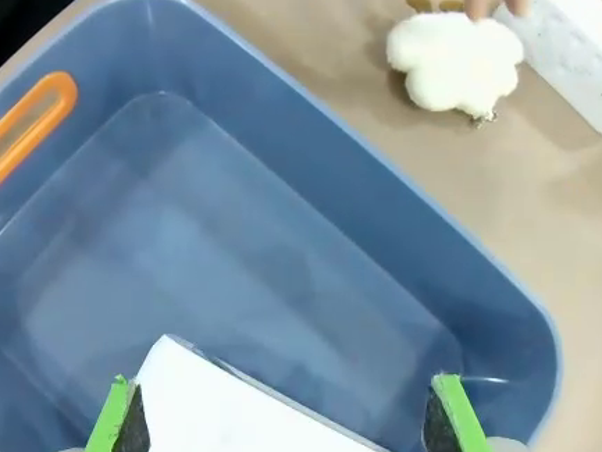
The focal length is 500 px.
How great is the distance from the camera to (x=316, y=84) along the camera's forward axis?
0.32m

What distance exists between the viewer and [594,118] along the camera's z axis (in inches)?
13.58

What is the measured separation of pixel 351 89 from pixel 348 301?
0.14 meters

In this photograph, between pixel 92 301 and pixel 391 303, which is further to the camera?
pixel 391 303

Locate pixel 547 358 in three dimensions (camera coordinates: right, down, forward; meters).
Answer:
(0.112, 0.058, 0.205)

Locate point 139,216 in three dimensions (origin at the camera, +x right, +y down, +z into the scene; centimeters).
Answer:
(-8.9, -0.6, 27.0)

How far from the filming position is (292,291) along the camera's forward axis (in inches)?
10.83

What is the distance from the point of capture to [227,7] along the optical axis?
31.9 cm

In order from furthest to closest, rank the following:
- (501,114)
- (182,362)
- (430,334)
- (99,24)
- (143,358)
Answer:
1. (501,114)
2. (430,334)
3. (143,358)
4. (99,24)
5. (182,362)

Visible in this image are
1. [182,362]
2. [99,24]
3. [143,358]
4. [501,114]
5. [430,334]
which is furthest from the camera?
[501,114]

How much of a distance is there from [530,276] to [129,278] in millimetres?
250

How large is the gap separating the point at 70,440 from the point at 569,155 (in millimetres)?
377

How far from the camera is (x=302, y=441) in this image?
186mm

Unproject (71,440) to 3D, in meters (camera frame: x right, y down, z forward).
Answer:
(-0.115, 0.108, 0.221)

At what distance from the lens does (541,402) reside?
0.648ft

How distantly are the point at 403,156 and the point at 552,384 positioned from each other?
0.17 metres

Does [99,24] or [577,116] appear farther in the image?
[577,116]

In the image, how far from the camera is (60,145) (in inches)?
10.02

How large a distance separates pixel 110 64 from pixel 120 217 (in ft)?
0.28

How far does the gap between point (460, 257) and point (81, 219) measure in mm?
200

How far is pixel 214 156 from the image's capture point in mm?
286

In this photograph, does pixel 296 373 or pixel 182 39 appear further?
pixel 296 373

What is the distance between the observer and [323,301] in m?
0.28
